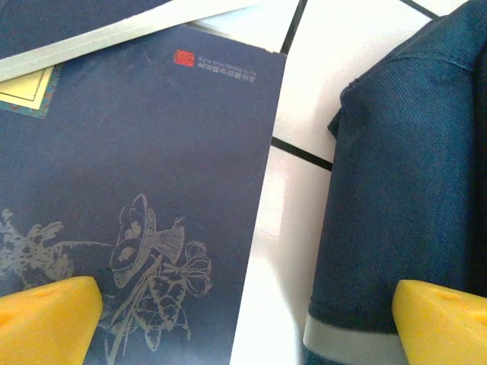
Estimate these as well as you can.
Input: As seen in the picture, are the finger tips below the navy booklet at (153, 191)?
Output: yes
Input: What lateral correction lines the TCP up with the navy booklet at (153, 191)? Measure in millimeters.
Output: left by 34 millimeters
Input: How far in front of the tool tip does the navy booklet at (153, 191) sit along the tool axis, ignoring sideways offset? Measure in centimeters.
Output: 2.8 centimeters
